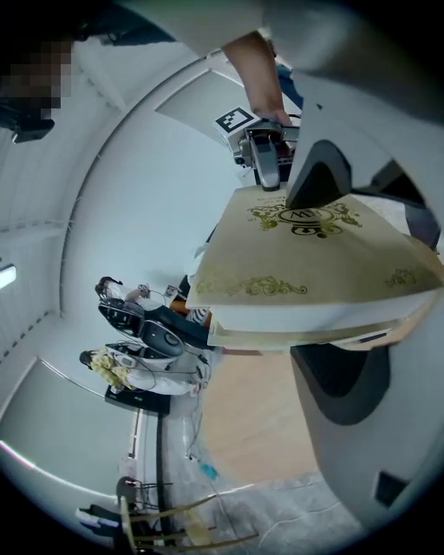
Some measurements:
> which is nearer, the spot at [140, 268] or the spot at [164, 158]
Closer: the spot at [164, 158]
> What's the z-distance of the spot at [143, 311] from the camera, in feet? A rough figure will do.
It's roughly 4 ft from the lens.
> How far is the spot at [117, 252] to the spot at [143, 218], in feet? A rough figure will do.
It comes to 2 ft.
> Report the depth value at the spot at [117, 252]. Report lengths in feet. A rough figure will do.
Looks like 5 ft.
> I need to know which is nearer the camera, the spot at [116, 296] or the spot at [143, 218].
The spot at [116, 296] is closest.
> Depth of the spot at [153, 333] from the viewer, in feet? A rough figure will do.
I'd estimate 4 ft.
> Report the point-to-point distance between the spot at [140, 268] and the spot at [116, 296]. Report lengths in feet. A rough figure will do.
roughly 3 ft
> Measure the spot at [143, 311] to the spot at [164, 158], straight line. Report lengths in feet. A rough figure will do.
Approximately 6 ft.
